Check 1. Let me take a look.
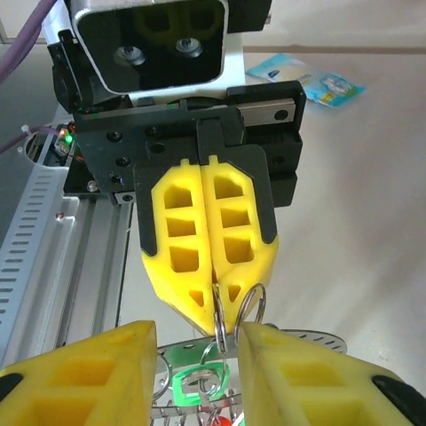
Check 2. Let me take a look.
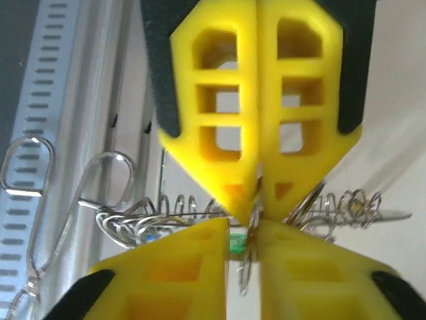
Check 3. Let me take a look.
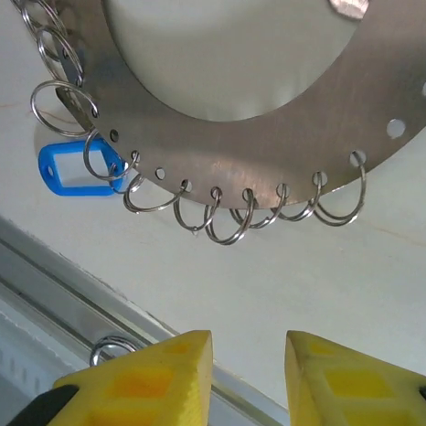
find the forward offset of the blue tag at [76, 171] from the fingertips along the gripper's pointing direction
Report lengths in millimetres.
73
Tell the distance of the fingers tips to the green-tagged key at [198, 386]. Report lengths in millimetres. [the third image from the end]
46
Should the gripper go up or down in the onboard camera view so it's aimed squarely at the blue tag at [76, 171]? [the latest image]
up
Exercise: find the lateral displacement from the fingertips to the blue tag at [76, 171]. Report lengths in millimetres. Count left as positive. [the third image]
72
